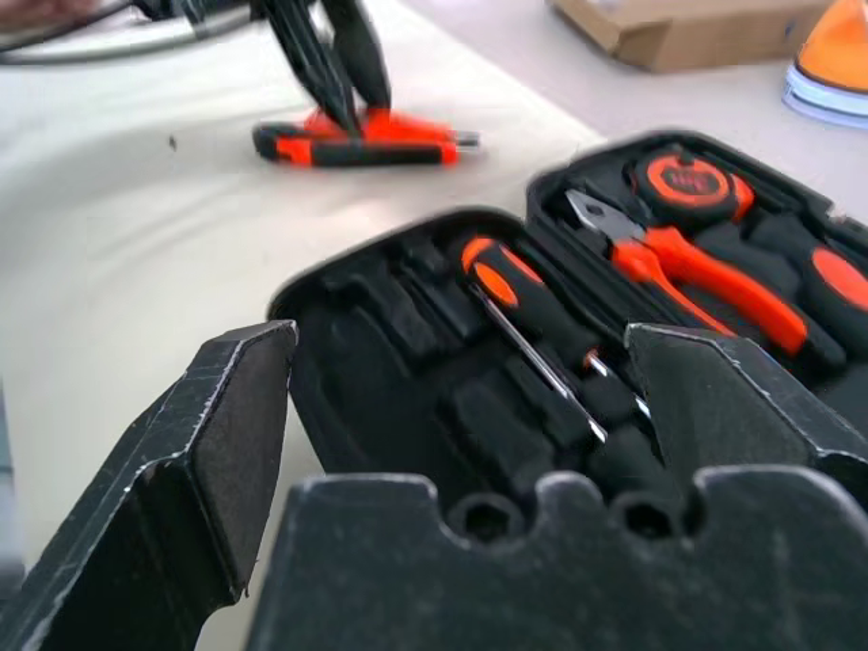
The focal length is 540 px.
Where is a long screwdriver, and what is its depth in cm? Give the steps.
Position in the image: (510, 284)
Edges: (525, 328), (557, 298)
Apparent size = √((557 - 525)² + (328 - 298)²) = 44 px
True size ≈ 2.1 cm
Distance = focal length · true size / apparent size = 540 · 2.1 / 44 = 25.8 cm
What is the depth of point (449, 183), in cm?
33.7
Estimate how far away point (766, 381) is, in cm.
6.6
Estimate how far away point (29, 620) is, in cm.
4.9
